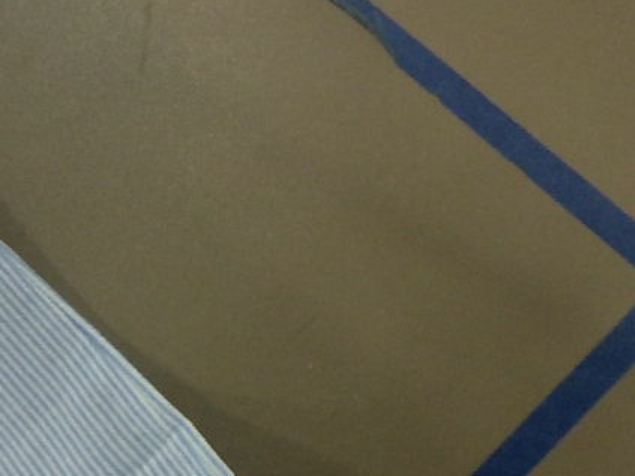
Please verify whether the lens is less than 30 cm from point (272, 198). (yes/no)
Yes
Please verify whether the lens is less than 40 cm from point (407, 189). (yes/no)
Yes
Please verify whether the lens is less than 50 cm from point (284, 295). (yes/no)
Yes
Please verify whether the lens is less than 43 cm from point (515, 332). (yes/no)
Yes
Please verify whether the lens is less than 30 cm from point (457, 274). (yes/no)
Yes
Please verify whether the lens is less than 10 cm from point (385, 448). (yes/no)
No
